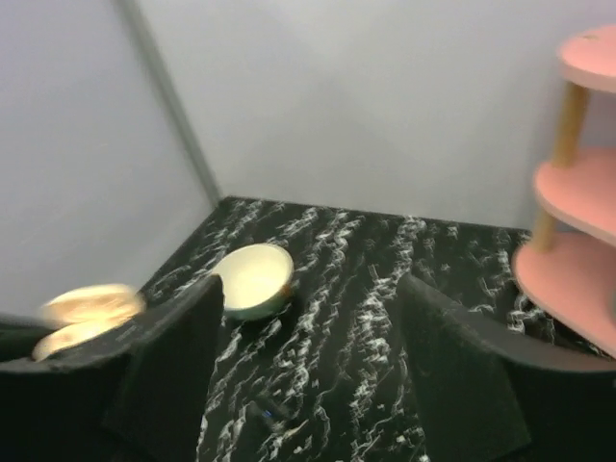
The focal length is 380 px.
### Estimate how far from the lens the surface at column 203, row 230 is.
Approximately 928 mm.

### Where along the depth axis is the surface at column 269, row 430, counting from the camera?
The camera is 528 mm from the surface at column 269, row 430.

### Straight-line distance, the surface at column 71, row 47 to the surface at column 269, row 430?
About 722 mm.

### At what distance from the camera does the surface at column 395, row 225 appear?
The camera is 798 mm from the surface at column 395, row 225.

### which of the surface at column 551, row 297 and the surface at column 93, row 364 does the camera see from farther away
I'd go with the surface at column 551, row 297.

### How far is the surface at column 505, row 41 away from the surface at column 395, row 225?
Roughly 384 mm in a straight line.

### How far is the surface at column 71, row 47 from where the picture was taken?
661 mm or so.

### depth from camera for the surface at column 505, row 41
The surface at column 505, row 41 sits about 526 mm away.

